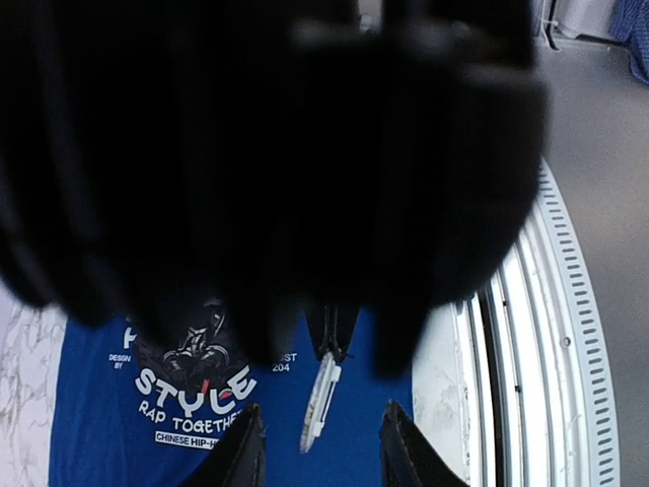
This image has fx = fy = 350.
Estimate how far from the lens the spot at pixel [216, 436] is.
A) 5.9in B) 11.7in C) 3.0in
B) 11.7in
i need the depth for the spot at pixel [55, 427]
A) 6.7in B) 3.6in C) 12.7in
C) 12.7in
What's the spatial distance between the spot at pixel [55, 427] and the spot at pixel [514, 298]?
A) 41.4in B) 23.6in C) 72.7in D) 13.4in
B) 23.6in
